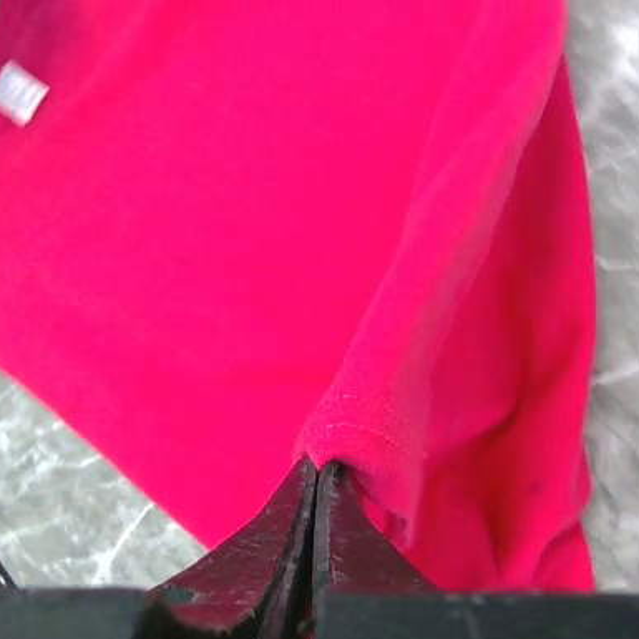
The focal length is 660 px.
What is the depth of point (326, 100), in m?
0.349
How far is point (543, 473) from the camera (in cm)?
30.4
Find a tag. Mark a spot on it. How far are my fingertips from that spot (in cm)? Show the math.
Where the fingertips would meet: at (319, 476), depth ≈ 14.9 cm
Tag: at (19, 92), depth ≈ 40.4 cm
Forward = object depth - fingertip depth = 40.4 - 14.9 = 25.5 cm
Right of the fingertips ≈ -19.7 cm
Down from the fingertips ≈ -20.8 cm
Total distance = √(forward² + right² + down²) = √(25.5² + (-19.7)² + (-20.8)²) = 38.4 cm
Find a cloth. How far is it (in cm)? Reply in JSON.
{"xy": [281, 231], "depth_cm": 35.3}
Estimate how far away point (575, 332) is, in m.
0.308
